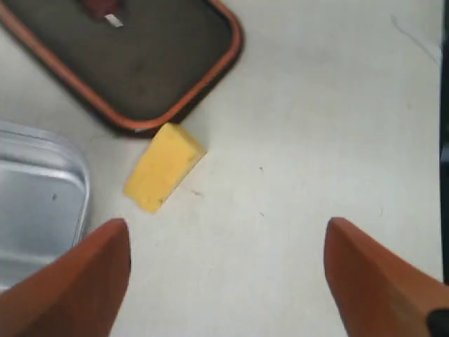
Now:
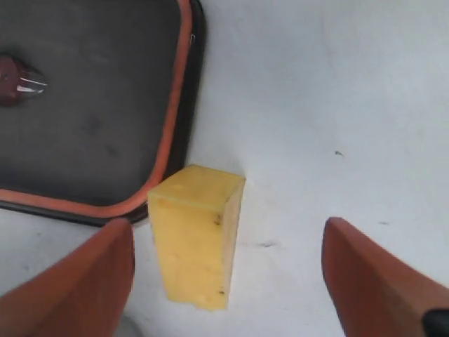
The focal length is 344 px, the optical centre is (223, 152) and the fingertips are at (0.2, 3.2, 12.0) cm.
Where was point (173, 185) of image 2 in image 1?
[176, 129]
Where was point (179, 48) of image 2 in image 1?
[218, 62]
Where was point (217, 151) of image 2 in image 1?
[201, 128]
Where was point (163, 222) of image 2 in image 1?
[159, 145]
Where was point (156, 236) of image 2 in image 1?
[149, 150]
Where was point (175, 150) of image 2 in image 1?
[180, 113]
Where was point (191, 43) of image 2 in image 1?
[226, 65]
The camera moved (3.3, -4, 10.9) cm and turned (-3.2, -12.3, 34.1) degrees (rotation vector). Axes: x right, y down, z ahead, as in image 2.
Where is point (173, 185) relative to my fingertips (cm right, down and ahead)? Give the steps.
Match in image 1: (176, 129)
Lens distortion: small
Without the rotation = (176, 129) rotated by (3.2, 12.3, -34.1) degrees = (236, 120)
Parallax in y = 120 − 185 = -65 px
Pixels from centre = 120 − 152 = -32 px
Depth = (focal length × move down − pixels from centre × move ahead) / parallax = (344 × (-4) − (-32) × 10.9) / (-65) = (-1376 − (-348.8)) / (-65) = -1027.2 / (-65) = 15.8 cm
Right of the camera = (x − centre x) × depth / focal length = (173 − 223) × 15.8 / 344 = -2.3 cm
Down from the camera = (y − centre y) × depth / focal length = (185 − 152) × 15.8 / 344 = 1.5 cm
Offset = (right, down, depth) − fingertips = (-2.3, 1.5, 15.8) − (0.2, 3.2, 12.0) = (-2.5, -1.7, 3.8) cm
Between the fingers? no
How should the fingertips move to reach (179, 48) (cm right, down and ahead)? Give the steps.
Match in image 1: (218, 62)
Lens distortion: small
Without the rotation = (218, 62) rotated by (3.2, 12.3, -34.1) degrees = (232, 39)
Parallax in x = 232 − 179 = 53 px
Pixels from centre = 232 − 223 = 9 px
Depth = (focal length × move right − pixels from centre × move ahead) / parallax = (344 × 3.3 − 9 × 10.9) / 53 = (1135.2 − 98.1) / 53 = 1037.1 / 53 = 19.6 cm
Right of the camera = (x − centre x) × depth / focal length = (179 − 223) × 19.6 / 344 = -2.5 cm
Down from the camera = (y − centre y) × depth / focal length = (48 − 152) × 19.6 / 344 = -5.9 cm
Offset = (right, down, depth) − fingertips = (-2.5, -5.9, 19.6) − (0.2, 3.2, 12.0) = (-2.7, -9.1, 7.6) cm
Between the fingers? no
